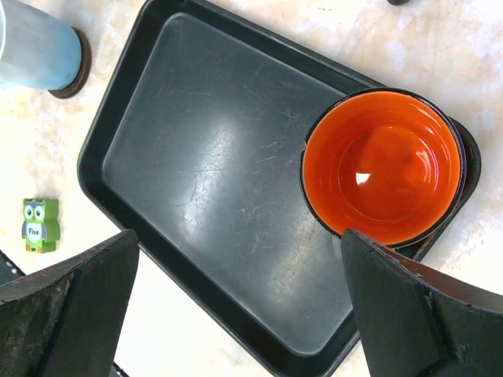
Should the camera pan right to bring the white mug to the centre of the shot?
no
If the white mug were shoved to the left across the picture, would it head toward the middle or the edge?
the edge
